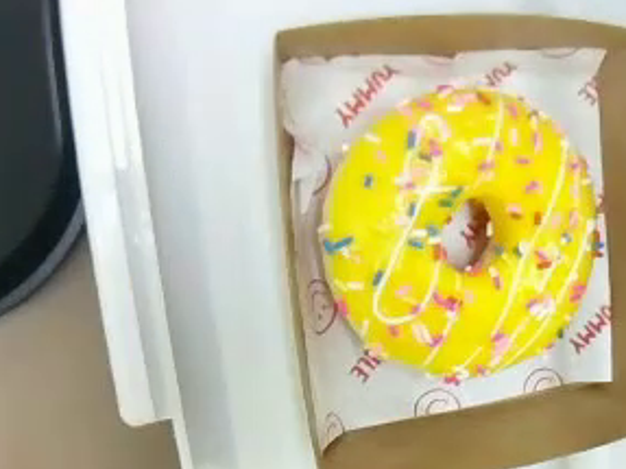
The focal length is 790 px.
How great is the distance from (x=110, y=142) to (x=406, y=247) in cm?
9.1

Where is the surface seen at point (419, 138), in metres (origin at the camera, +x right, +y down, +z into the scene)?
(0.031, -0.028, 0.228)

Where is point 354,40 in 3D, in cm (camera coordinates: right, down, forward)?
(1.2, -6.0, 23.8)

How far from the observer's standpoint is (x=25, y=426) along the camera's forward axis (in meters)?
0.25

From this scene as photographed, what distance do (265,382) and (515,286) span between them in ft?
0.29

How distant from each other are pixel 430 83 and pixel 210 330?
0.11 m

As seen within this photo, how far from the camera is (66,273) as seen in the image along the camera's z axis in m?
0.25

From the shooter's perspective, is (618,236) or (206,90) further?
(618,236)

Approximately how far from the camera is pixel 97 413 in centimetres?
25.3

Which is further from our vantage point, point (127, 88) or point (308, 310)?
point (308, 310)

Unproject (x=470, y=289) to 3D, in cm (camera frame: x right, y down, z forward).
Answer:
(4.8, 1.6, 23.8)

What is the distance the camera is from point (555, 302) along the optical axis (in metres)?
0.24

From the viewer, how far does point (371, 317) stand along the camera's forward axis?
233 millimetres

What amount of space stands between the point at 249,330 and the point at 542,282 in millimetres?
95

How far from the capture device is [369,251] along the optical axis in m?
0.23

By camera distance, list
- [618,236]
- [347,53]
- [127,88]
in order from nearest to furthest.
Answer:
[127,88], [347,53], [618,236]

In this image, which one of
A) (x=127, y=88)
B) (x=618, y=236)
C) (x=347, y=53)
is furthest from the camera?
(x=618, y=236)

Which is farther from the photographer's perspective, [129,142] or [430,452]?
[430,452]

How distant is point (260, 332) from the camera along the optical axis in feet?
0.84

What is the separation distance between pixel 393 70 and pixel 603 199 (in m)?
0.09

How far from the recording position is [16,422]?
0.811 ft

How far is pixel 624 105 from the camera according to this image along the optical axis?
0.856 feet

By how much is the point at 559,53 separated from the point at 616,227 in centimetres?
6.6
